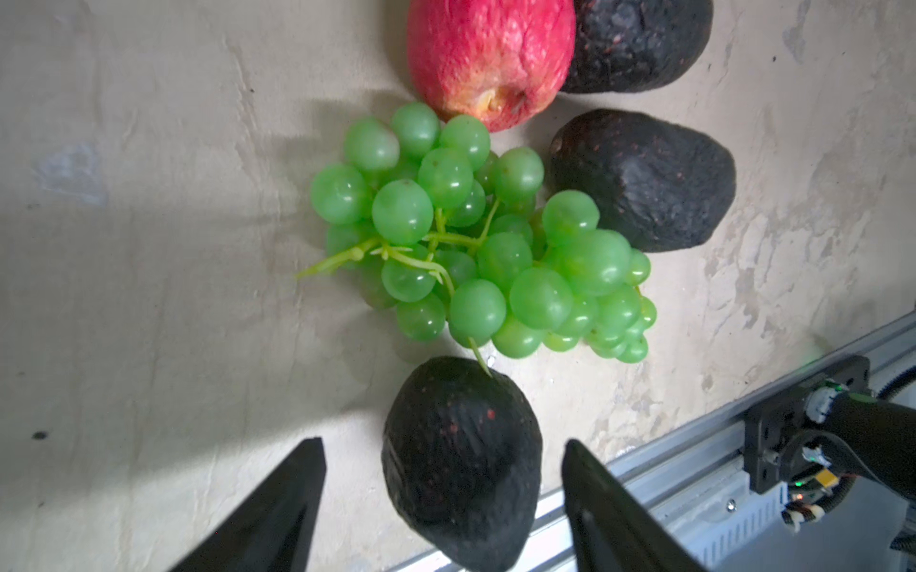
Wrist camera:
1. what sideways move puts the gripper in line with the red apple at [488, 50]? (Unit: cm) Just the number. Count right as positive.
1.5
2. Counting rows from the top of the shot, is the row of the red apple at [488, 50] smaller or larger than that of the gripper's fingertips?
smaller
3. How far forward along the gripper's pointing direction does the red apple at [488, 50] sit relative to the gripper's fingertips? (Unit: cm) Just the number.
5.1
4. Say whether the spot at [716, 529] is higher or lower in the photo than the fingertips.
lower
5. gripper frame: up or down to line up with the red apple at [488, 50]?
up
